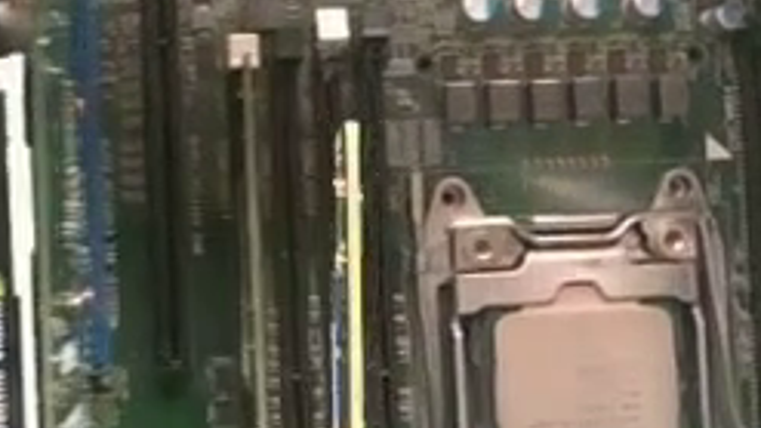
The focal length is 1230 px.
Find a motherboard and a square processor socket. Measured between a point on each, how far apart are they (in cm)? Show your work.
Motherboard: pixel (152, 235), depth ≈ 28.3 cm
Square processor socket: pixel (583, 364), depth ≈ 28.6 cm
Offset in the image plane ≈ 10.5 cm
Depth offset = 28.6 - 28.3 = 0.3 cm
Total distance = sqrt(offset in the image plane^2 + depth offset^2) = sqrt(10.5^2 + 0.3^2) = 10.5 cm
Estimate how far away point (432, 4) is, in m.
0.294
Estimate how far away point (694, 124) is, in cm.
29.7
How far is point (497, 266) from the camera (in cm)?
28.9
